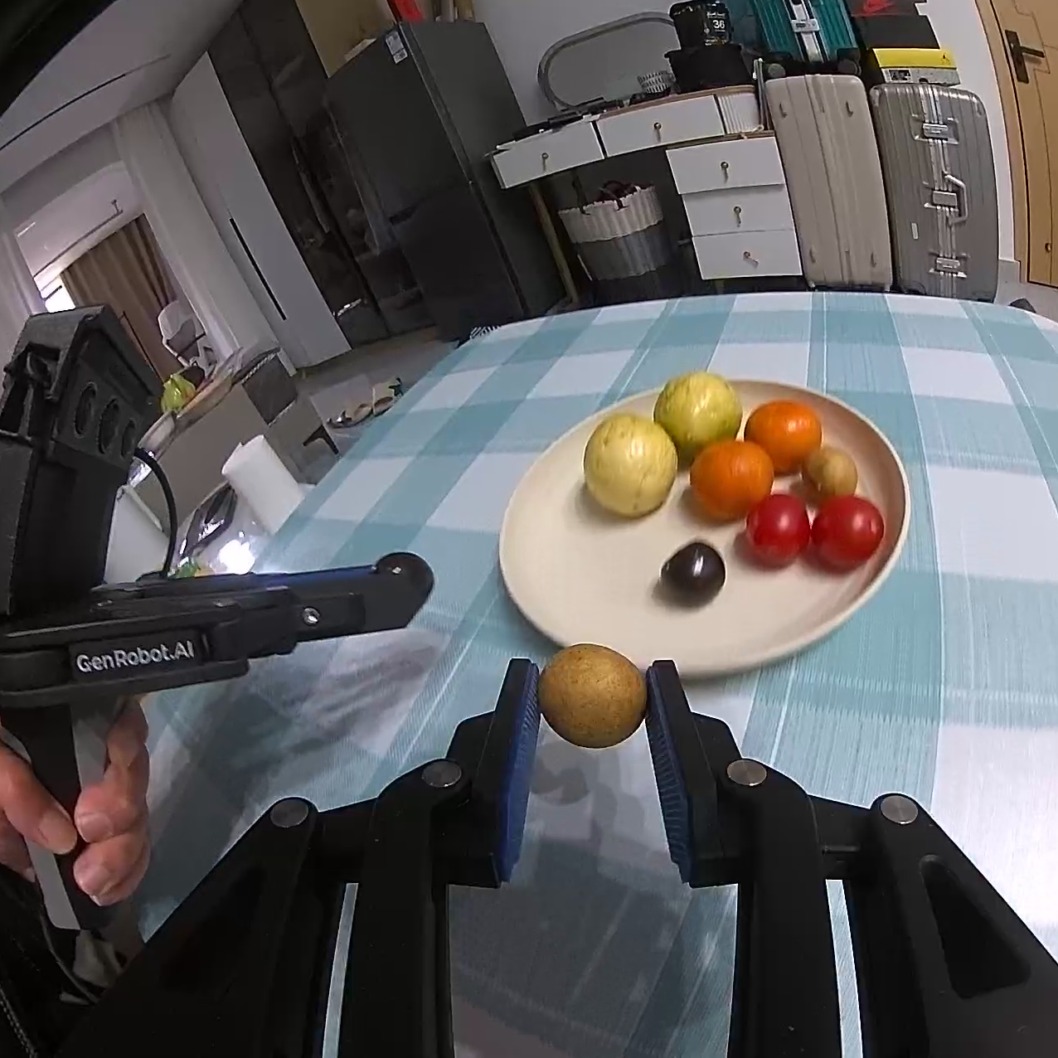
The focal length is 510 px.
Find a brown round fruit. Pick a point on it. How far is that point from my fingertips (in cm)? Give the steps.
Where the fingertips would meet: pixel (595, 695), depth ≈ 12.9 cm
Brown round fruit: pixel (590, 692), depth ≈ 11.0 cm
Forward = object depth - fingertip depth = 11.0 - 12.9 = -1.9 cm
Right of the fingertips ≈ -0.1 cm
Down from the fingertips ≈ -0.6 cm
Total distance = sqrt(forward^2 + right^2 + down^2) = sqrt((-1.9)^2 + (-0.1)^2 + (-0.6)^2) = 2.0 cm
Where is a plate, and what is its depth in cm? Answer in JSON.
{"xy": [566, 545], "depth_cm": 26.2}
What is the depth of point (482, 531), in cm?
30.1
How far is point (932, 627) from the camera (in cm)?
17.1
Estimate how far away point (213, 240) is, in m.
2.010
